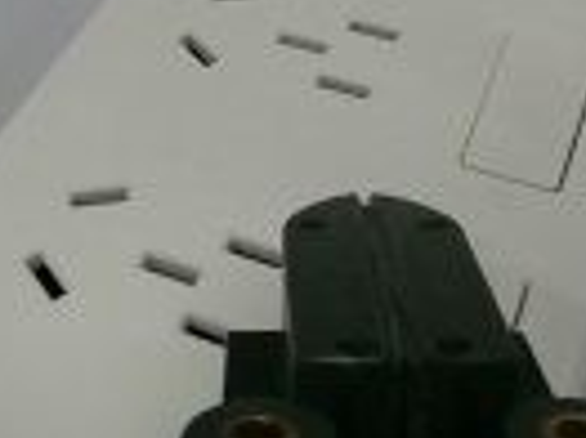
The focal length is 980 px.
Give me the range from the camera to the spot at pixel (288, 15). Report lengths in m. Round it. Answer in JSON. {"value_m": 0.15}
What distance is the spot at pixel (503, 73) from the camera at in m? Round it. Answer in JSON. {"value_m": 0.14}
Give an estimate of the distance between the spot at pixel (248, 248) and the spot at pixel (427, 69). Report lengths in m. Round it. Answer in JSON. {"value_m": 0.04}
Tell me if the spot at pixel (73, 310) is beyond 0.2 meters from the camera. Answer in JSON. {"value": false}
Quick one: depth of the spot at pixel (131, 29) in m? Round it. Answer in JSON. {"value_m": 0.15}
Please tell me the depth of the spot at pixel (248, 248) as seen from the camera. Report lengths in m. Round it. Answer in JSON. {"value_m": 0.12}
